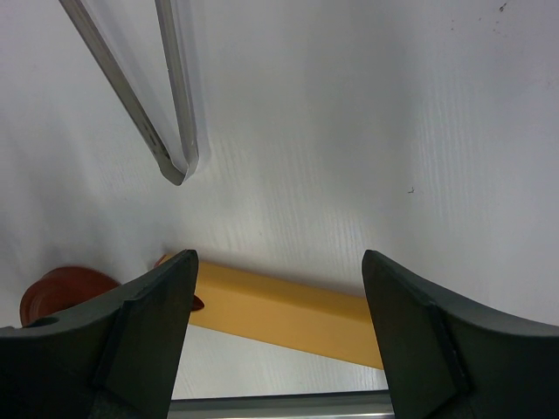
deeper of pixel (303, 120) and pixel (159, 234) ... pixel (159, 234)
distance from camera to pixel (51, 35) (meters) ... 0.240
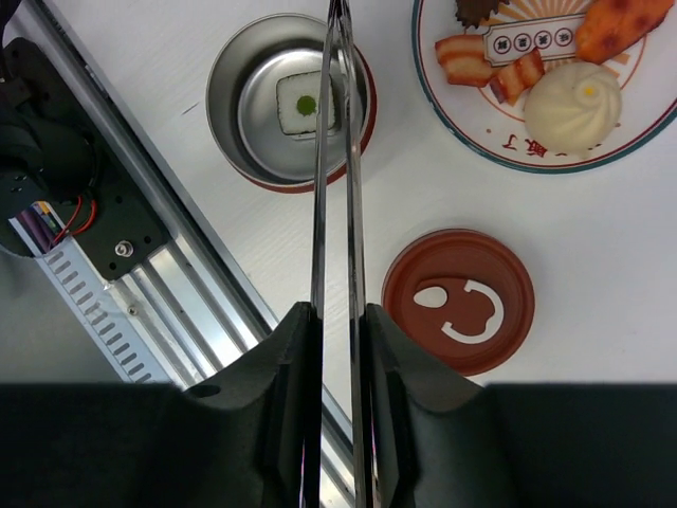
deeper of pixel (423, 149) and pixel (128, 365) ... pixel (128, 365)
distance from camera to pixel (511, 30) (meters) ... 0.294
